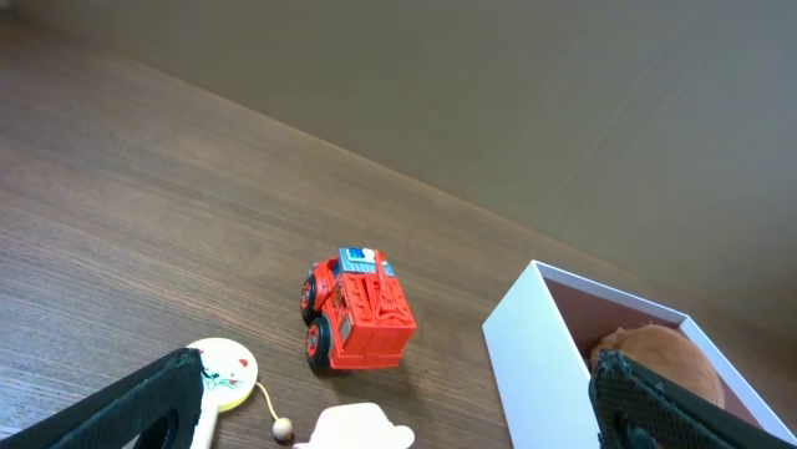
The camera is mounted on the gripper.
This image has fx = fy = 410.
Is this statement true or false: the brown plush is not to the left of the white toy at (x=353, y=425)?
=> true
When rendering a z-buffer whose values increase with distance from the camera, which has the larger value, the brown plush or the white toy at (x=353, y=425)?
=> the brown plush
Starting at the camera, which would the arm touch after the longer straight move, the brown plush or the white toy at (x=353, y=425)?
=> the brown plush
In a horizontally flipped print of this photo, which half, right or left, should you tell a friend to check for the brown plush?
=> left
